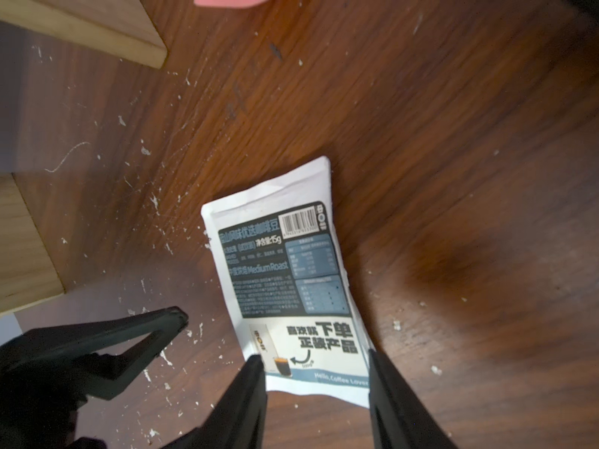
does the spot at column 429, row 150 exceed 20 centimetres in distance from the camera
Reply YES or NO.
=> NO
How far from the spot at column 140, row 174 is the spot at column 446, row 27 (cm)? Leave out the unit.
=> 24.2
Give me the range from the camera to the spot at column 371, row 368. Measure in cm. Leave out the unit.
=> 9.3
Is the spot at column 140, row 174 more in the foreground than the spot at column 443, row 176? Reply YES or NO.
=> NO
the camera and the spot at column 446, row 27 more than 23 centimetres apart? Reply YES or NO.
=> NO
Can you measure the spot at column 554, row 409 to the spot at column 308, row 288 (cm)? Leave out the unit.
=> 11.0
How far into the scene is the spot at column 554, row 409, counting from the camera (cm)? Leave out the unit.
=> 9.8
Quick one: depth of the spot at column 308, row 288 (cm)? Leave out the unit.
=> 14.0
